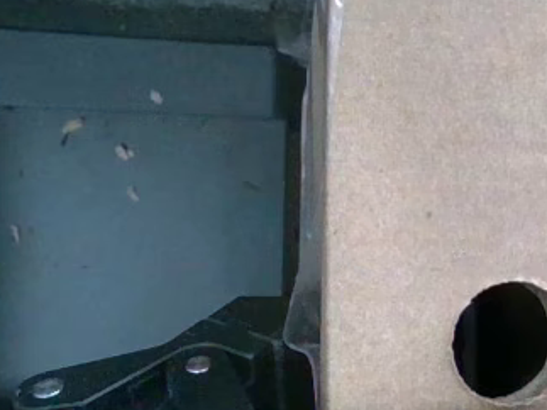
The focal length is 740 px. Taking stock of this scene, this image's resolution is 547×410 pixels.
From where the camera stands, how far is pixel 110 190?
1.471 feet

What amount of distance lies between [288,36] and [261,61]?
0.128ft

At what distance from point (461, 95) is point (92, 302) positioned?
37.3 cm

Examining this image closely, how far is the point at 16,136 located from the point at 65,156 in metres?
0.027

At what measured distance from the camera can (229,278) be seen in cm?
45.6

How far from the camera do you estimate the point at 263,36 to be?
403mm

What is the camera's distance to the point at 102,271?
17.78 inches

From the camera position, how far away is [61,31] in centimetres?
41.6

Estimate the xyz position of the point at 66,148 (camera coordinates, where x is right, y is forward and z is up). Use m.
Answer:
(-0.112, 0.446, 0.031)

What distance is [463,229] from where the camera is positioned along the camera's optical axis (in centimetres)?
11.1

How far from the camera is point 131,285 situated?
0.453m

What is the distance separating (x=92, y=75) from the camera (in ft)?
1.407

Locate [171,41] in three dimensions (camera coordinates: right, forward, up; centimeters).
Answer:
(-5.3, 42.6, 8.9)

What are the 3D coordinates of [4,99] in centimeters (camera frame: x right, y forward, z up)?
(-13.9, 42.9, 5.5)

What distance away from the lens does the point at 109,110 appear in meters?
0.434
